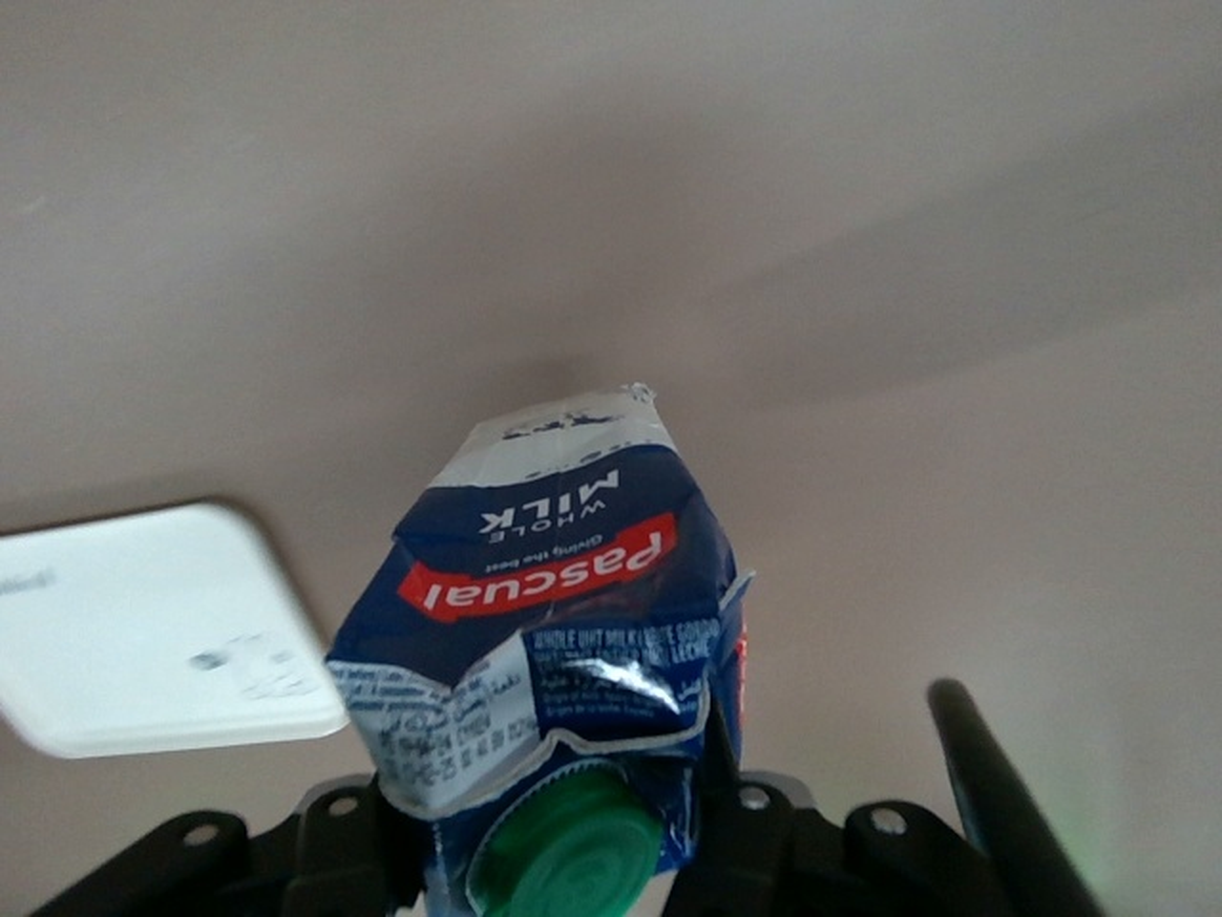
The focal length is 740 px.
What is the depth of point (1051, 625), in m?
0.477
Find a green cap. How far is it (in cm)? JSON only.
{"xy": [562, 858], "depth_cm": 11.8}
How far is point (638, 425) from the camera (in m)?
0.208
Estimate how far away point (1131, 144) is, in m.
0.340
